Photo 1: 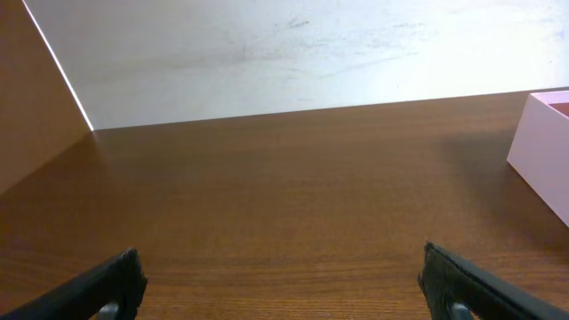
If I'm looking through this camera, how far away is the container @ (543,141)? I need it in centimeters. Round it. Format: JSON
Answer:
{"result_cm": 31}
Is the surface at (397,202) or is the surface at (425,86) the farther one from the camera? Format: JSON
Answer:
{"result": "surface at (425,86)"}
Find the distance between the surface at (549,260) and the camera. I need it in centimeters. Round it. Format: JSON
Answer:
{"result_cm": 26}
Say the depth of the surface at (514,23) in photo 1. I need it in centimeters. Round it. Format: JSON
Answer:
{"result_cm": 50}
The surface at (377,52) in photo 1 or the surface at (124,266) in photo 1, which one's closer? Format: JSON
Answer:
{"result": "surface at (124,266) in photo 1"}
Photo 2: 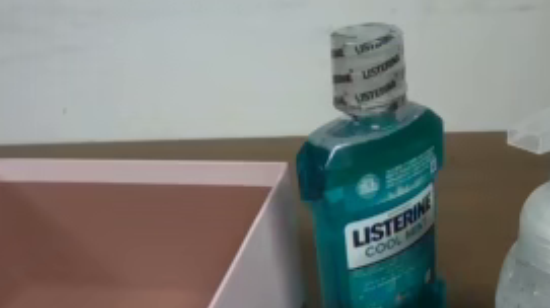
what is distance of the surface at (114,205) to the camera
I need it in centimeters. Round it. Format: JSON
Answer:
{"result_cm": 42}
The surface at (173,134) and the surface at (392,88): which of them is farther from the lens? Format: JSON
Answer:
{"result": "surface at (173,134)"}
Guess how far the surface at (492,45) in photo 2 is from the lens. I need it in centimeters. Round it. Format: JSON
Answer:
{"result_cm": 58}
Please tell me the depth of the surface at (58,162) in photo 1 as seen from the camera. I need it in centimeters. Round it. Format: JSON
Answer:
{"result_cm": 58}
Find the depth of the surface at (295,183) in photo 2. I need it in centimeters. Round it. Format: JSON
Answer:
{"result_cm": 50}
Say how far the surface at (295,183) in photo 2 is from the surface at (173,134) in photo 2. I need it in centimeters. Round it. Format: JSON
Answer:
{"result_cm": 21}
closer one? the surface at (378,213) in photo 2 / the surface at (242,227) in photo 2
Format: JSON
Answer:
{"result": "surface at (378,213) in photo 2"}
